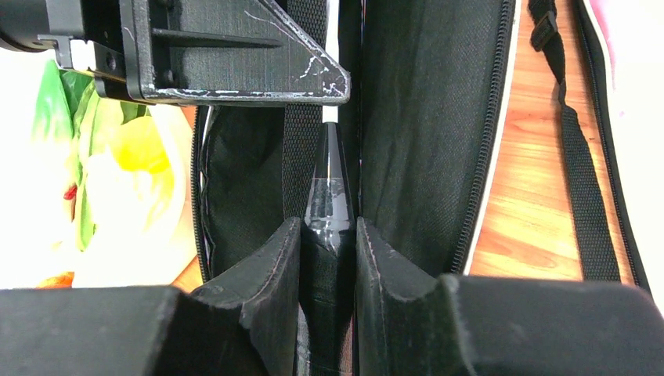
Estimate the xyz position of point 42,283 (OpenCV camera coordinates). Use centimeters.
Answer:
(-32.3, 11.0, 37.5)

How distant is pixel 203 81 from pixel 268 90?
0.090 ft

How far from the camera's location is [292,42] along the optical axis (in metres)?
0.144

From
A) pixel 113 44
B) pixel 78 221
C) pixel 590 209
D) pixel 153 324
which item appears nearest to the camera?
pixel 153 324

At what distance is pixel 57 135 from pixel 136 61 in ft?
1.288

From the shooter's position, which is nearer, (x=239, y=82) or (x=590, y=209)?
(x=239, y=82)

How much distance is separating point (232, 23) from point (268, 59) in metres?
0.020

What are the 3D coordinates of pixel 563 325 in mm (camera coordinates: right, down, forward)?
(22, 13, 31)

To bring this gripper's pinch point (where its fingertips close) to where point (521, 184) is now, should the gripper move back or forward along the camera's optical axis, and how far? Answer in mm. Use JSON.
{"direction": "forward", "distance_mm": 91}

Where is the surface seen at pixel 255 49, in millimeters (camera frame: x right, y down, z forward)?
(-31, -58, 142)

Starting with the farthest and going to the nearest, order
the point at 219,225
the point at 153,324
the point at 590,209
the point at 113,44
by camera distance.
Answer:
the point at 590,209
the point at 219,225
the point at 113,44
the point at 153,324

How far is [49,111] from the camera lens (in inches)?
16.14

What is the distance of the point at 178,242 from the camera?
0.314 meters

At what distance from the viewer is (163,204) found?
11.29 inches

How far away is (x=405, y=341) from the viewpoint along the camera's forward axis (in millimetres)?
50

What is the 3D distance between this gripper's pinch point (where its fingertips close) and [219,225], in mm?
73

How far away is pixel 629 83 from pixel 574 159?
0.053 metres

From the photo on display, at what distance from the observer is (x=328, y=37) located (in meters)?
0.152

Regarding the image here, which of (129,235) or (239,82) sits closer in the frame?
(239,82)

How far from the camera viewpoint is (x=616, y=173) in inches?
8.05

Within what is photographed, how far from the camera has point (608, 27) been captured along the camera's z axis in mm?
219

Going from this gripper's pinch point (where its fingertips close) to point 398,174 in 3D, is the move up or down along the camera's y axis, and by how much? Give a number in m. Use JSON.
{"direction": "up", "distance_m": 0.025}

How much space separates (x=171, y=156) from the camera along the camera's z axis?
1.005ft

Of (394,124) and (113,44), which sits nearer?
(113,44)

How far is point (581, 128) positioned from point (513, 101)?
0.049 m

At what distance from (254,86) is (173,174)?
0.619 ft

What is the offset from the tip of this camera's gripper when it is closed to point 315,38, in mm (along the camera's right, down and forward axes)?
(0, -85, 3)
